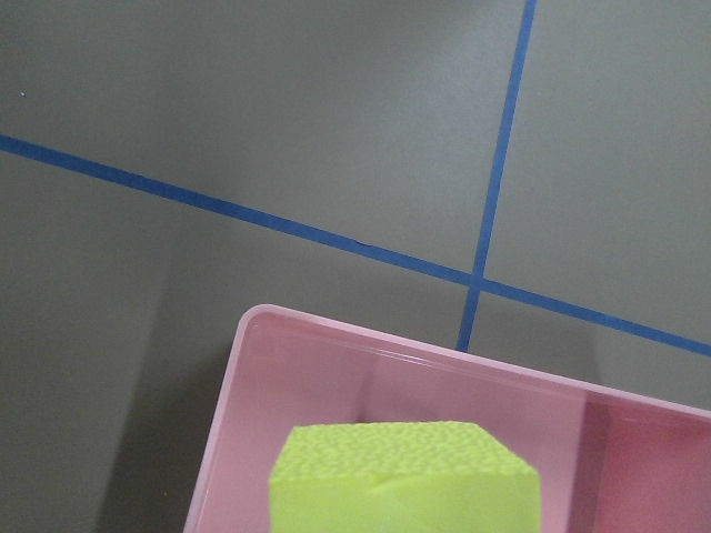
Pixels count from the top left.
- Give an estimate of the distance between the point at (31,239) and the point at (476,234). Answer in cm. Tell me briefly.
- distance from the point at (31,239) to the point at (476,234) is roughly 31.9 centimeters
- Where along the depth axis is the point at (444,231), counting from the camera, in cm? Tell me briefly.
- Relative to the camera, the point at (444,231) sits at a depth of 40.7 centimeters.
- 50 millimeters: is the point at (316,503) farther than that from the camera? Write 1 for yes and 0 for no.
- 1
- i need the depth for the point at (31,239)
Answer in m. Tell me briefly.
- The estimated depth of the point at (31,239) from the camera is 0.340 meters.
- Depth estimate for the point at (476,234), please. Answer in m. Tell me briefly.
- From where the picture was taken, the point at (476,234) is about 0.412 meters away.
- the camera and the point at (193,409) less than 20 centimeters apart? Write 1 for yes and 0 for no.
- 0
